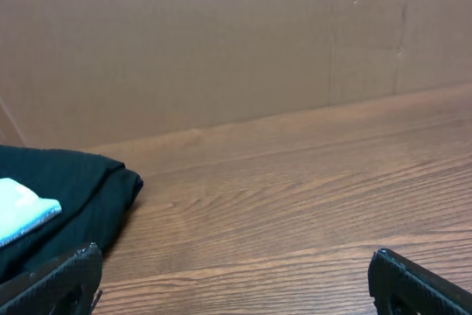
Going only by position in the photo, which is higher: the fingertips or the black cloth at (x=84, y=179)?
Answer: the black cloth at (x=84, y=179)
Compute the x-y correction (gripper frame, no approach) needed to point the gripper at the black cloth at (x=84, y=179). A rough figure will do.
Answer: left 19 cm / down 10 cm
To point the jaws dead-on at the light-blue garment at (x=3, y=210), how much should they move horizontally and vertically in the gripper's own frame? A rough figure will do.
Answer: left 24 cm / down 10 cm
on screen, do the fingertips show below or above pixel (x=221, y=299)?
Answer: above
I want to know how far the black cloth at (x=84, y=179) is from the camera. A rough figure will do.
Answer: 35 cm
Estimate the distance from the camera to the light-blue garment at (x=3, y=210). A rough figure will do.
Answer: 29 cm
